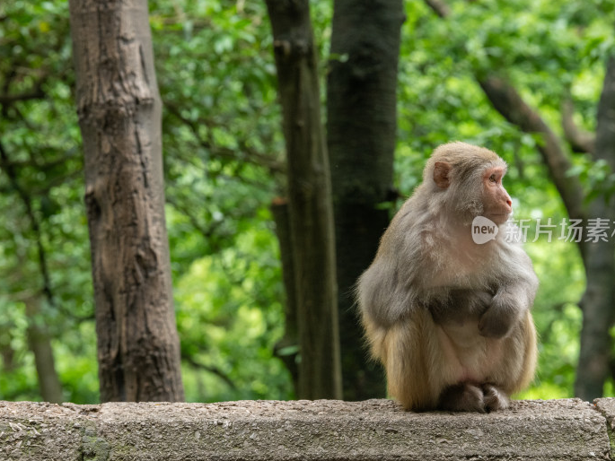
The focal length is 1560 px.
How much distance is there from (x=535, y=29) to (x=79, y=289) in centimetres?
619

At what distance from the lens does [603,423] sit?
6.38 meters

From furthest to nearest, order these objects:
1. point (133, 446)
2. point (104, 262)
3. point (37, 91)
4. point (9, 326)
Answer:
point (9, 326) → point (37, 91) → point (104, 262) → point (133, 446)

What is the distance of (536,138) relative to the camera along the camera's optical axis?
480 inches

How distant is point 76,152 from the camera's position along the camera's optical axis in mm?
14388

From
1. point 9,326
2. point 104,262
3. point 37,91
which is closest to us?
point 104,262

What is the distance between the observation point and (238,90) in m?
15.8

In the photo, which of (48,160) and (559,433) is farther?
(48,160)

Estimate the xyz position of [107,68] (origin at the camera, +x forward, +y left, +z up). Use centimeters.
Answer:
(854, 110, 89)

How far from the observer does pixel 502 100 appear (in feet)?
66.8

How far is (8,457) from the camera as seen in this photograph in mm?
6038

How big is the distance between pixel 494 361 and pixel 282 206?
534 centimetres

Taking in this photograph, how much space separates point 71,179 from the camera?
52.3 ft

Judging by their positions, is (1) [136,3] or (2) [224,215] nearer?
(1) [136,3]

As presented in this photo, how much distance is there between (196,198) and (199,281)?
11424 mm

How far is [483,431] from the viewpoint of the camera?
6.29 m

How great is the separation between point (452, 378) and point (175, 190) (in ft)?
32.3

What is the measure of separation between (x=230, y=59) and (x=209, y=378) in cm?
2258

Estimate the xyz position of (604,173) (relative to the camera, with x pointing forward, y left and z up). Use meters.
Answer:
(12.63, -2.41, 0.46)

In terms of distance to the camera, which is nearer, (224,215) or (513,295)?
(513,295)

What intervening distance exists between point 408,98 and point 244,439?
31.4 ft

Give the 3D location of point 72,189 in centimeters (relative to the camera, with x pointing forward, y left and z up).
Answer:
(1607, 243, 42)

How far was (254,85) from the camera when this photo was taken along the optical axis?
15.4 m
